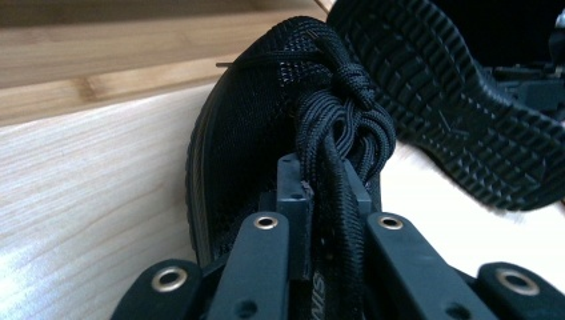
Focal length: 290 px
further back: pixel 445,250 or pixel 85,162: pixel 445,250
true distance pixel 403,24 to pixel 513,58 (mm): 235
depth of pixel 513,58 (mm): 369
shallower of pixel 297,42 and pixel 339,216: pixel 339,216
pixel 332,47 or pixel 403,24 farther away: pixel 403,24
Euclidean distance pixel 339,216 to pixel 85,162 (mm): 175
range pixel 297,42 to pixel 445,250 (mm): 206
